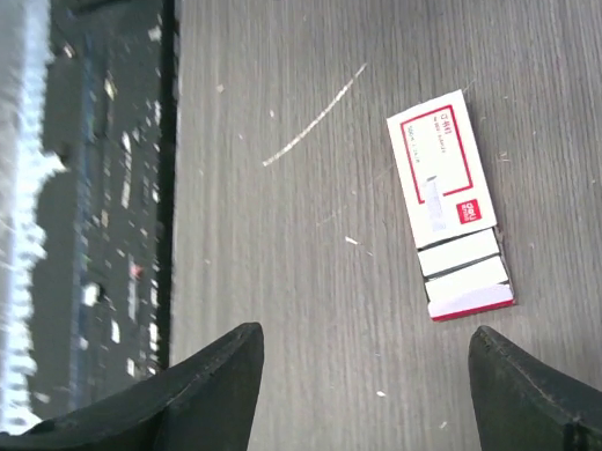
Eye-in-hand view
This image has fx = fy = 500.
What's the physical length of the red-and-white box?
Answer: 10.2 centimetres
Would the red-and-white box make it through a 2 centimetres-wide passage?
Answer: No
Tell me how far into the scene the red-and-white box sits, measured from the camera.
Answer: 23.6 centimetres
